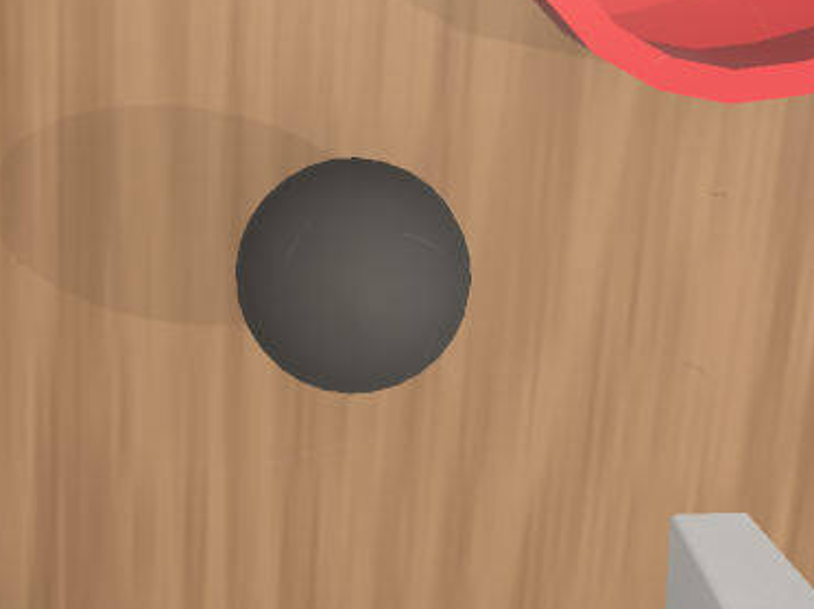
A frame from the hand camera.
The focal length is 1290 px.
Query: How much further along its pointing direction must the tool tip go to reach the level of the ball?
Result: 67 mm
Query: For alignment with the ball, what lateral step should the arm take?
Result: Right 9 mm
Query: Please give the horizontal and the vertical move that line up the jaws with the surface at x=51, y=193.
Result: Left 44 mm, then up 11 mm
Query: Operator check: the surface at x=727, y=363 left or right of TCP?
Result: Right
Query: How far must the jaws travel forward to reach the level of the surface at x=51, y=193?
Result: 105 mm
Query: Distance from the jaw tips to the surface at x=727, y=363 along the approach axis?
Result: 107 mm
